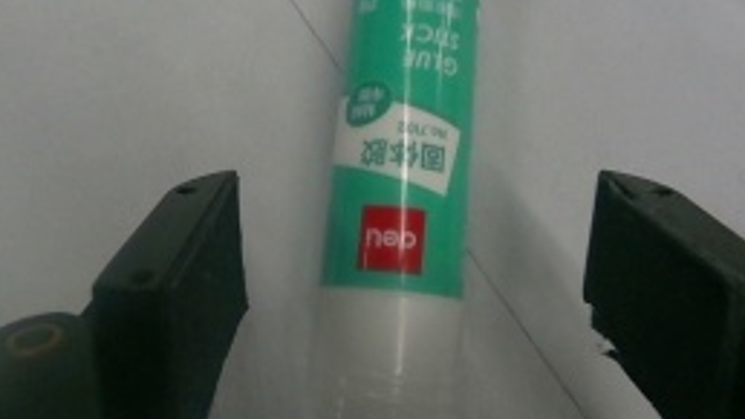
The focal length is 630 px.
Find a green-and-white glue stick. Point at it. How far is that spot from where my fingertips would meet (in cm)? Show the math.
Where the fingertips would meet: at (409, 218), depth ≈ 11.2 cm
Green-and-white glue stick: at (388, 319), depth ≈ 9.7 cm
Ahead = object depth - fingertip depth = 9.7 - 11.2 = -1.5 cm
Right of the fingertips ≈ -0.4 cm
Down from the fingertips ≈ 1.5 cm
Total distance = sqrt(ahead^2 + right^2 + down^2) = sqrt((-1.5)^2 + (-0.4)^2 + 1.5^2) = 2.2 cm
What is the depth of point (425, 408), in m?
0.10
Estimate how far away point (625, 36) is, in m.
0.13
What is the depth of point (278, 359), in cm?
12.1
